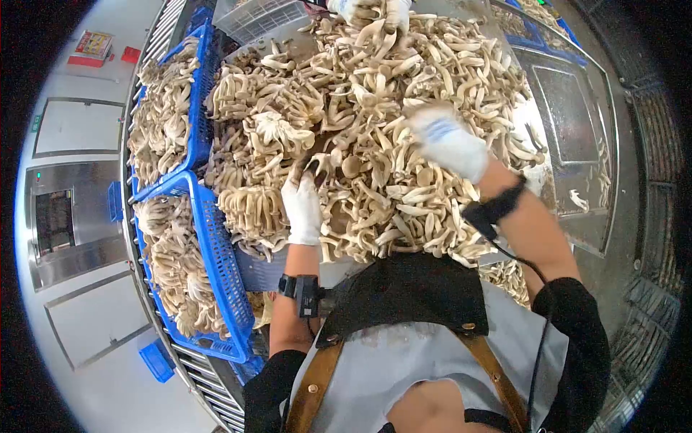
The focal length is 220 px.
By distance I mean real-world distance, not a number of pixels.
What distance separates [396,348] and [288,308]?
201 mm

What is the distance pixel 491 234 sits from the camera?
29.2 cm

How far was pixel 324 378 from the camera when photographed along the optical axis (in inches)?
7.48

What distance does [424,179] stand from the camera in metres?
0.433

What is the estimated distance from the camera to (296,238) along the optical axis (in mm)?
358

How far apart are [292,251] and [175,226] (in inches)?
18.82

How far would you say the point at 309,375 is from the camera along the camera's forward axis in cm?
19.3

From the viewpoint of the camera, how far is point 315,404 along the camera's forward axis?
16.4 centimetres

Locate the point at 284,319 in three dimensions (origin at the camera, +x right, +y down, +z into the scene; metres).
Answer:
(-0.114, 0.159, 0.330)

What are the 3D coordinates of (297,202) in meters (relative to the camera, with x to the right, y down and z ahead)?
(-0.091, -0.034, 0.354)

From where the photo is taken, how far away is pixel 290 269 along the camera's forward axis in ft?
1.184

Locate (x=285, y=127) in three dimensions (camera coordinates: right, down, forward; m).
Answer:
(-0.140, -0.199, 0.414)

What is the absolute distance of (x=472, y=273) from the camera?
1.638 ft

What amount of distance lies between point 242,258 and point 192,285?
0.192 m

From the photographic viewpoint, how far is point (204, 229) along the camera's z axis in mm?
478
